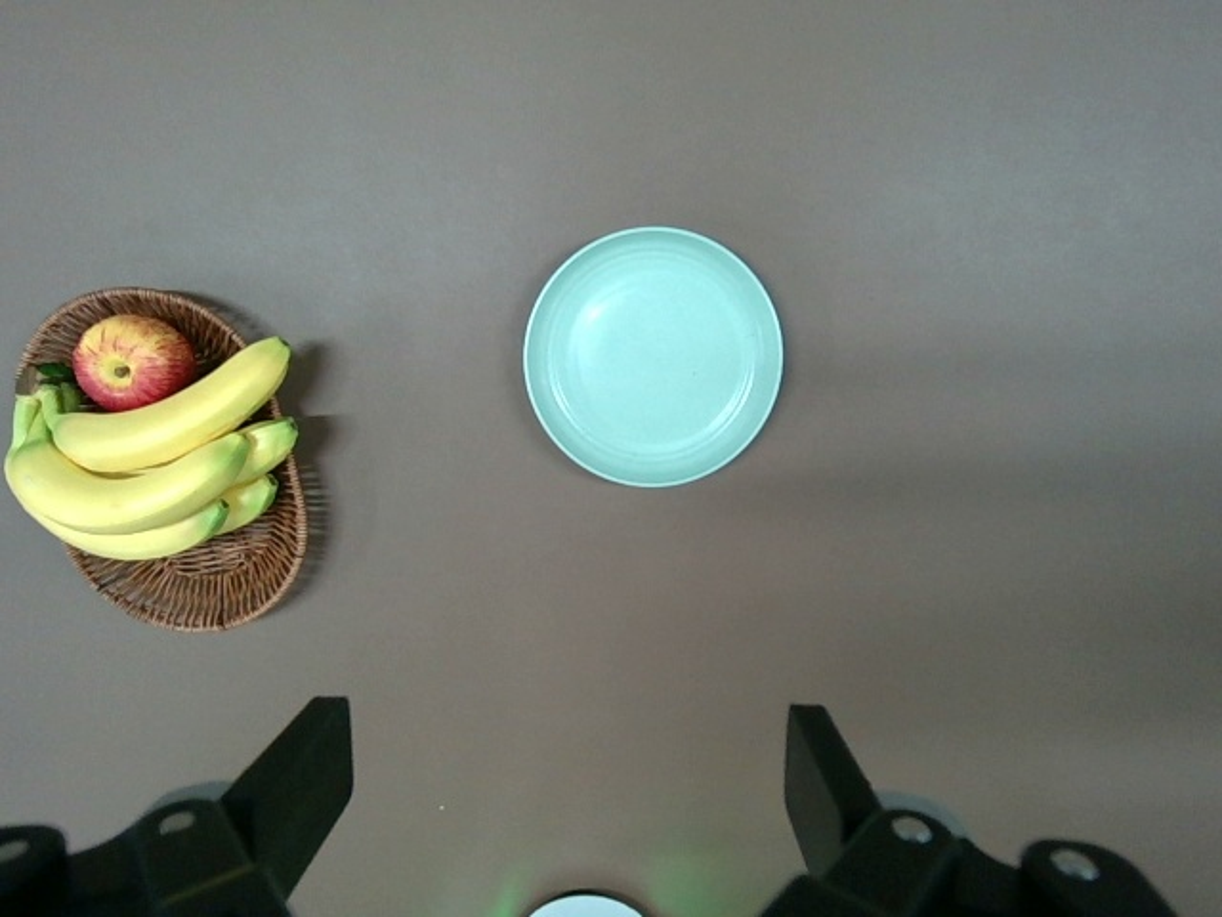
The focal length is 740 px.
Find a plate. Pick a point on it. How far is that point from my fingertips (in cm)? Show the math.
Where the fingertips would meet: pixel (570, 746), depth ≈ 16.4 cm
Plate: pixel (652, 354), depth ≈ 58.9 cm
Forward = object depth - fingertip depth = 58.9 - 16.4 = 42.5 cm
Right of the fingertips ≈ 3.8 cm
Down from the fingertips ≈ -15.1 cm
Total distance = √(forward² + right² + down²) = √(42.5² + 3.8² + (-15.1)²) = 45.3 cm
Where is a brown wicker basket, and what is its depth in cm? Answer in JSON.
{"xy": [214, 587], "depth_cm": 62.6}
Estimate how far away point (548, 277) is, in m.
0.580
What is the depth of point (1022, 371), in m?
0.597
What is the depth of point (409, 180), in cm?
56.3
